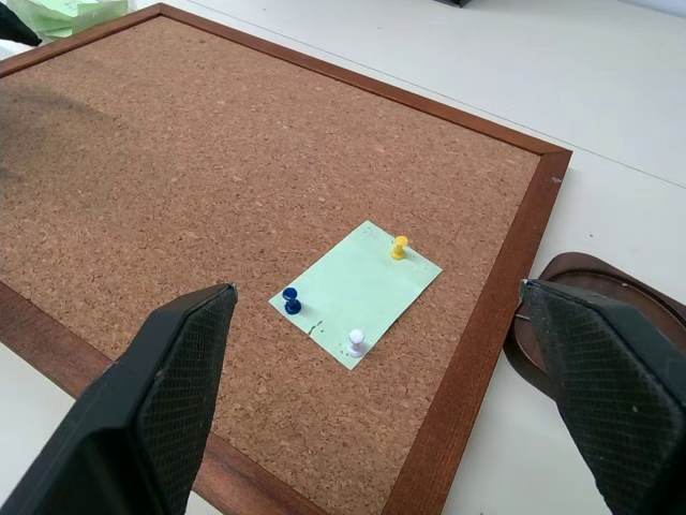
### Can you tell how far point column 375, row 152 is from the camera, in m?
~0.276 metres

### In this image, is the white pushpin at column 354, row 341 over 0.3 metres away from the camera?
no

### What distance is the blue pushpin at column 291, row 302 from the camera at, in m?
~0.190 metres

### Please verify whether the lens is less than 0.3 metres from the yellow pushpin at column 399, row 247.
yes

